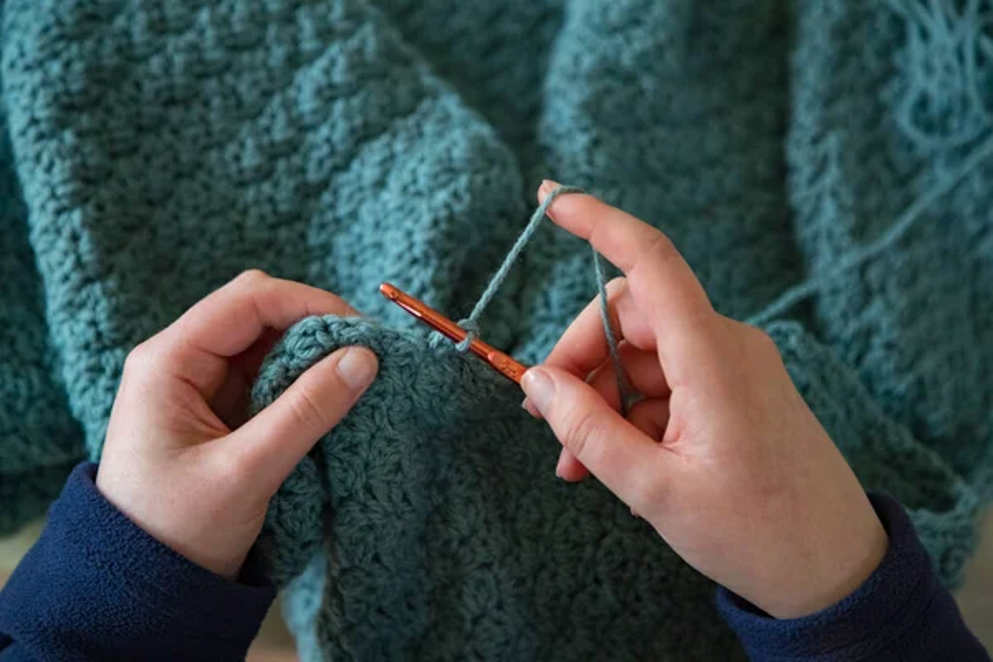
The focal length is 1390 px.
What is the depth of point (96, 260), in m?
0.58
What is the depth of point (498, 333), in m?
0.61
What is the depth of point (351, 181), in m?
0.61
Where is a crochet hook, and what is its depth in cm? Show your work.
Pixel: (454, 331)
Endpoints: (381, 285), (522, 374)
Apparent size = sqrt((522 - 381)^2 + (374 - 285)^2) = 167 px
True size ≈ 6.3 cm
Depth = focal length * true size / apparent size = 1390 * 6.3 / 167 = 52.4 cm
